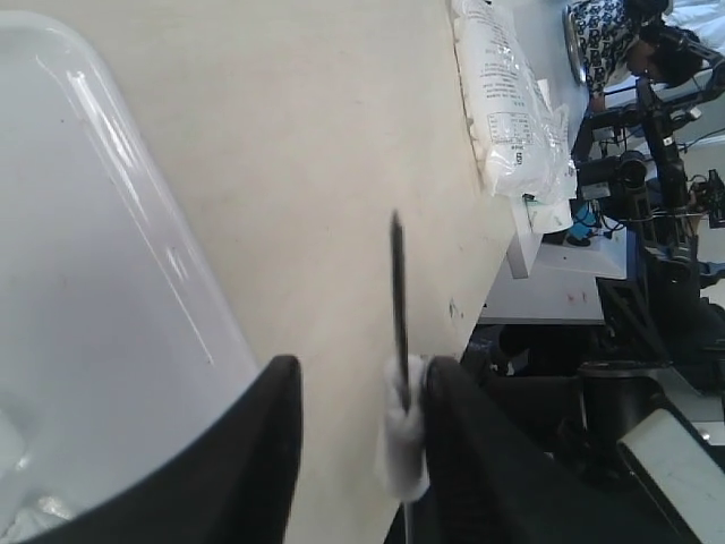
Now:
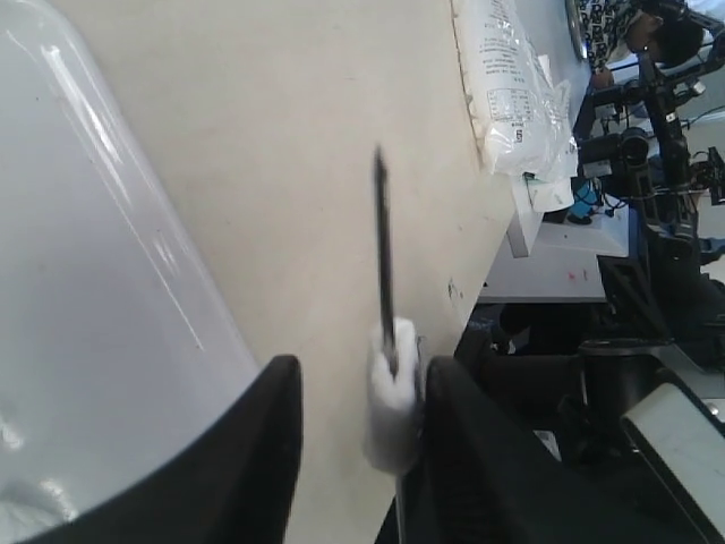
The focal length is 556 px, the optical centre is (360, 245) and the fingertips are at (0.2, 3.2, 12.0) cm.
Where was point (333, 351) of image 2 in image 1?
[338, 369]
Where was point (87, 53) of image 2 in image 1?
[110, 79]
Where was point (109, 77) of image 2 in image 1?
[129, 102]
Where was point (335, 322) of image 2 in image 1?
[340, 339]
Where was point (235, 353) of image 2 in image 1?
[243, 367]
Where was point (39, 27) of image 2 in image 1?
[65, 54]
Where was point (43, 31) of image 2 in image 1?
[69, 57]
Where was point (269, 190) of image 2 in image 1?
[276, 210]
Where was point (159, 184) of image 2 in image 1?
[175, 204]
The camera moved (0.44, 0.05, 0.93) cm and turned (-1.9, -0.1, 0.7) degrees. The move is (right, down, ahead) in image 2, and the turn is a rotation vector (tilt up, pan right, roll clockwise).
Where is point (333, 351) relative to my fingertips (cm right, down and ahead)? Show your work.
In image 1: (338, 369)
Lens distortion: small
Without the rotation = (338, 369) rotated by (1.9, 0.1, -0.7) degrees = (341, 350)
Shift in x = 341 − 333 = 8 px, too small to triangulate
Depth by eye ≈ 37.9 cm
Right of the camera = (x − centre x) × depth / focal length = (333 − 360) × 37.9 / 556 = -1.8 cm
Down from the camera = (y − centre y) × depth / focal length = (351 − 245) × 37.9 / 556 = 7.2 cm
From the fingertips = (right, down, depth) − fingertips = (-1.8, 7.2, 37.9) − (0.2, 3.2, 12.0) = (-2.0, 4.0, 25.9) cm
If I closed now, would that point be between the fingertips? no
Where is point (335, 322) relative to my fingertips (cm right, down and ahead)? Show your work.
In image 1: (340, 339)
Lens distortion: small
Without the rotation = (340, 339) rotated by (1.9, 0.1, -0.7) degrees = (342, 320)
Shift in x = 342 − 335 = 7 px, too small to triangulate
Depth by eye ≈ 38.8 cm
Right of the camera = (x − centre x) × depth / focal length = (335 − 360) × 38.8 / 556 = -1.7 cm
Down from the camera = (y − centre y) × depth / focal length = (322 − 245) × 38.8 / 556 = 5.4 cm
From the fingertips = (right, down, depth) − fingertips = (-1.7, 5.4, 38.8) − (0.2, 3.2, 12.0) = (-1.9, 2.2, 26.8) cm
If I closed now, would that point be between the fingertips? no
